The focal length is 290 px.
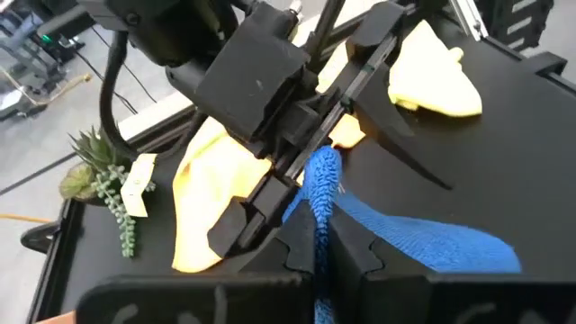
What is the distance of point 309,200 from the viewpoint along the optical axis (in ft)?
0.343

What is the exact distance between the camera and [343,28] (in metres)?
0.512

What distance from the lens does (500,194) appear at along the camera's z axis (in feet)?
0.939

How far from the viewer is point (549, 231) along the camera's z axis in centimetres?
25.5

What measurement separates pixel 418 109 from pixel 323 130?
0.818 ft

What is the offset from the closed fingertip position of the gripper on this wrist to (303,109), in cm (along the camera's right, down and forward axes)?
(-0.2, -5.2, 6.6)

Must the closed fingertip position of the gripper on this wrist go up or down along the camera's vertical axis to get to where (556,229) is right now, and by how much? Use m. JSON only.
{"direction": "down", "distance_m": 0.038}

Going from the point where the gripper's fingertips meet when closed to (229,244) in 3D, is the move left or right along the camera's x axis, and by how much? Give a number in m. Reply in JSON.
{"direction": "left", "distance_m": 0.047}

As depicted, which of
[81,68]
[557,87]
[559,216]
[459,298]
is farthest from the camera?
[81,68]

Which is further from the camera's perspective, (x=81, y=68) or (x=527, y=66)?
(x=81, y=68)

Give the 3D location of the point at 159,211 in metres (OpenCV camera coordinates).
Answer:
(-0.205, 0.073, 0.455)

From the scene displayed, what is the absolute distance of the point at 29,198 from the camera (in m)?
2.384

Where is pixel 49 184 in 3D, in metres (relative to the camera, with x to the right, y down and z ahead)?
(-2.005, 0.169, 2.394)

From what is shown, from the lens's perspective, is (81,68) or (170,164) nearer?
(170,164)

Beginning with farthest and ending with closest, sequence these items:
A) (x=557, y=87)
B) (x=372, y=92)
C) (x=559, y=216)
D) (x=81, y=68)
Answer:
(x=81, y=68)
(x=557, y=87)
(x=559, y=216)
(x=372, y=92)

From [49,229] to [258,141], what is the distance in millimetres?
516

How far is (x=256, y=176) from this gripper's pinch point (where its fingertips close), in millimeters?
299

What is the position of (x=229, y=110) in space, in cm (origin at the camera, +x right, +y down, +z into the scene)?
(-3.2, -2.9, 15.3)

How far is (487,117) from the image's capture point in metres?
0.338

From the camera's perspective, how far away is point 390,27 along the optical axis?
17.1 centimetres

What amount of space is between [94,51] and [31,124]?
1218 mm

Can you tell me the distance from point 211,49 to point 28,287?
2406mm

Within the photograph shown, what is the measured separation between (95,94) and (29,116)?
1077 mm

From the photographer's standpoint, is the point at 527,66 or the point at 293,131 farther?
the point at 527,66

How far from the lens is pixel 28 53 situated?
364.9 cm

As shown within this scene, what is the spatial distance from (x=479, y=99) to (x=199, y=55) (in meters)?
0.316

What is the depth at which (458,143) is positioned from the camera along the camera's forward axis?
33.4 cm
